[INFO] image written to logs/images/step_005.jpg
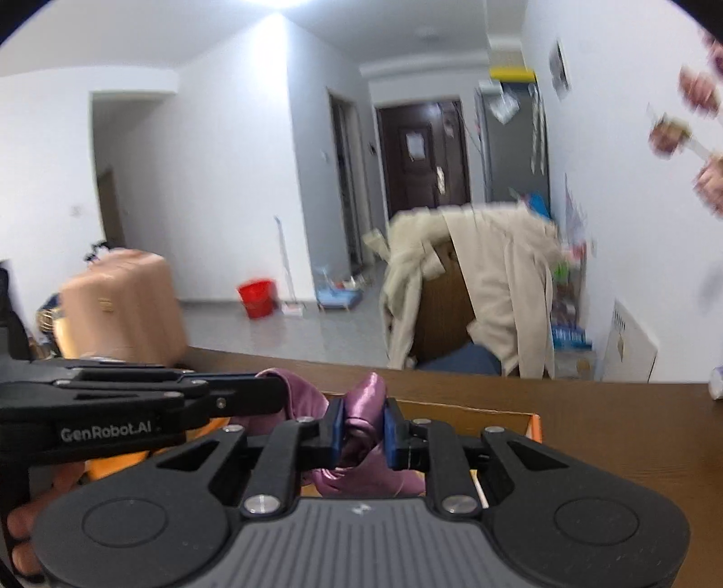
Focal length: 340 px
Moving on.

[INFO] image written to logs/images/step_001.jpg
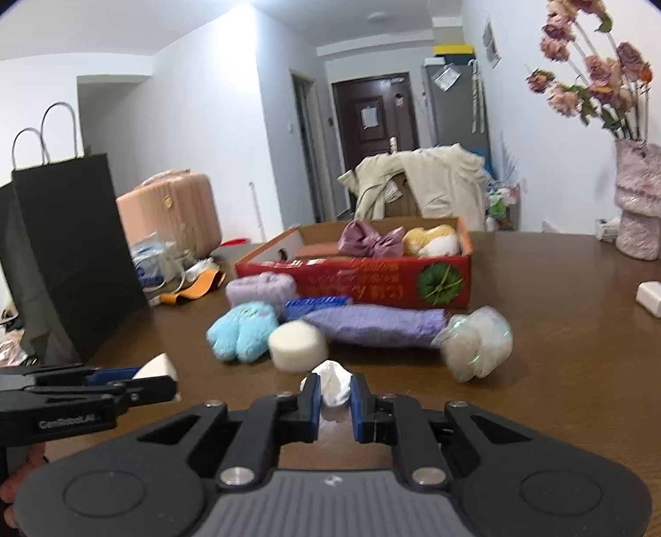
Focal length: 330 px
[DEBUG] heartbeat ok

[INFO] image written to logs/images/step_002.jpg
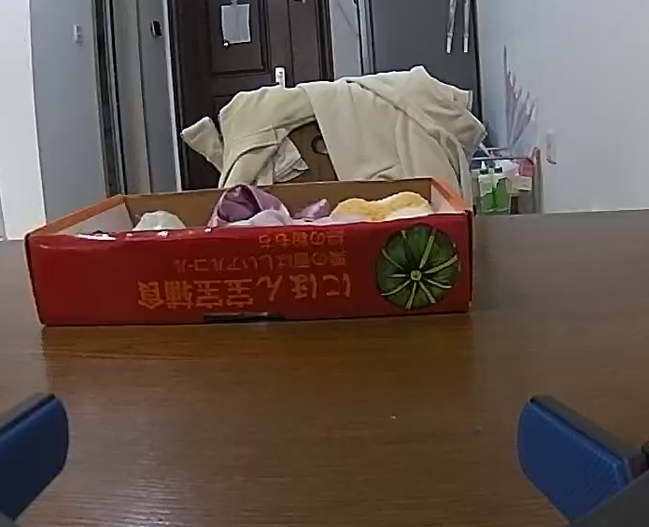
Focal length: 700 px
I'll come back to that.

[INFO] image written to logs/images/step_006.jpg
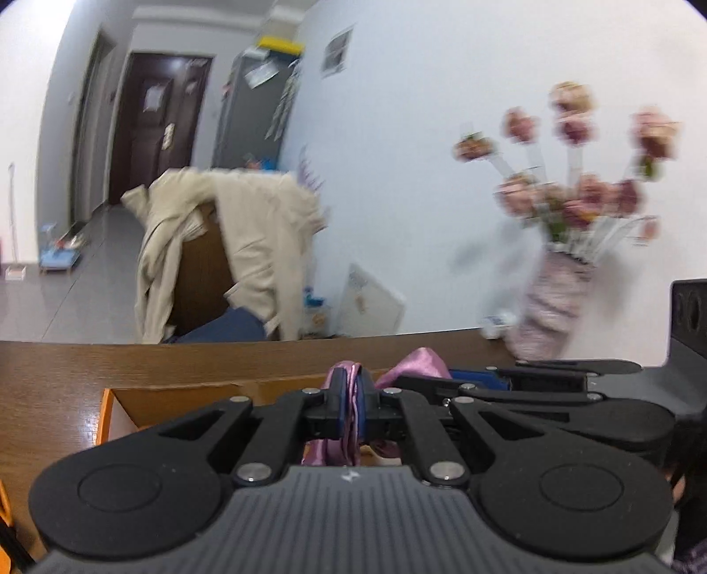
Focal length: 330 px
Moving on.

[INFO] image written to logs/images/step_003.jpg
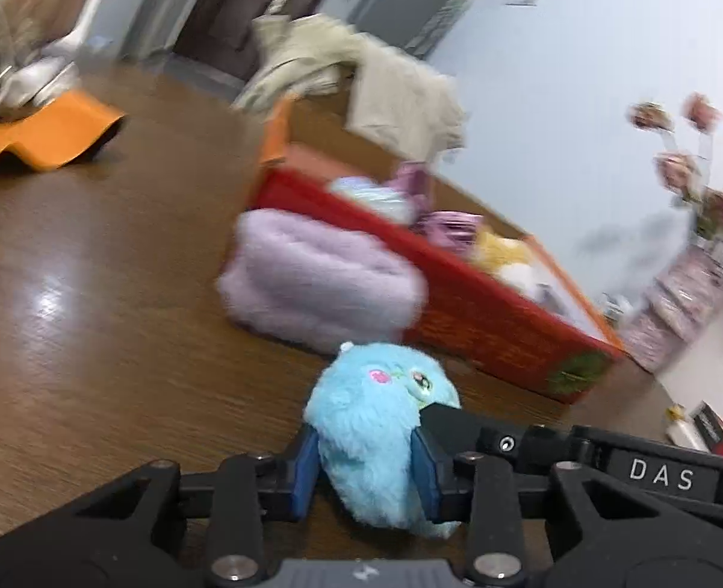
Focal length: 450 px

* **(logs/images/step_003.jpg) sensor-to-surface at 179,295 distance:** 21.3cm
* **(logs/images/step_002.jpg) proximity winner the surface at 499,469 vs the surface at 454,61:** the surface at 499,469
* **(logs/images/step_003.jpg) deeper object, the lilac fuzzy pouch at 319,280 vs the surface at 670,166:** the surface at 670,166
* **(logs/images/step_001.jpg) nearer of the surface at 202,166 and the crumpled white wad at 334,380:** the crumpled white wad at 334,380
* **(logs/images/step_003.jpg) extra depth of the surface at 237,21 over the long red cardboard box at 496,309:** 345.6cm
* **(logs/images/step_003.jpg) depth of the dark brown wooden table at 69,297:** 17.0cm
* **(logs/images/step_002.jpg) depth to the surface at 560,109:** 185.9cm
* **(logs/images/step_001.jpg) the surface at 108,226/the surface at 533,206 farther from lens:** the surface at 533,206
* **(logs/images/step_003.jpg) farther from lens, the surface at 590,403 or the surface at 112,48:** the surface at 112,48
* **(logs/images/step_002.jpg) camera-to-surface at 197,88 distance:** 488.1cm
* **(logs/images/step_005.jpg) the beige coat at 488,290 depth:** 88.7cm
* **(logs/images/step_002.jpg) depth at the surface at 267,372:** 40.1cm
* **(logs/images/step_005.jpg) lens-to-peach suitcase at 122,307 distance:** 46.6cm
